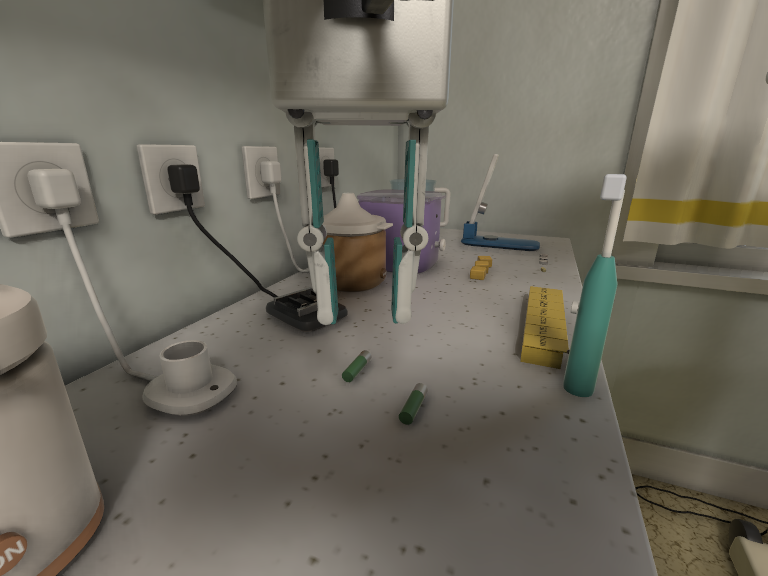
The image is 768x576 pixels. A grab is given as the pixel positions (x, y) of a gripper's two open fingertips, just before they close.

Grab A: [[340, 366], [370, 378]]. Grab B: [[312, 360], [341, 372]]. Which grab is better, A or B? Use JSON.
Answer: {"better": "A", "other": "misses"}

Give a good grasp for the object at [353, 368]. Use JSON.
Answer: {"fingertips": [[345, 365], [372, 372]]}

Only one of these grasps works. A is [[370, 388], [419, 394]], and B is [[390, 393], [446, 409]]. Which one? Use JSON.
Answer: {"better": "B", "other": "finger_hits_object"}

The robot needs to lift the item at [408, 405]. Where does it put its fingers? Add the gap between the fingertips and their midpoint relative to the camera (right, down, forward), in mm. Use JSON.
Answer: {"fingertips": [[397, 402], [432, 411]], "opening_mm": 35, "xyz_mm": [30, 115, 367]}

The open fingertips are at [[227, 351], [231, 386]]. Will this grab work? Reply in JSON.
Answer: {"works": false, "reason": "slips"}

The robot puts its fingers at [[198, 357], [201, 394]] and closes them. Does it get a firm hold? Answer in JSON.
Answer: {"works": true}

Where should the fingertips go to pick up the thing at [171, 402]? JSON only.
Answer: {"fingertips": [[137, 393], [236, 369]]}

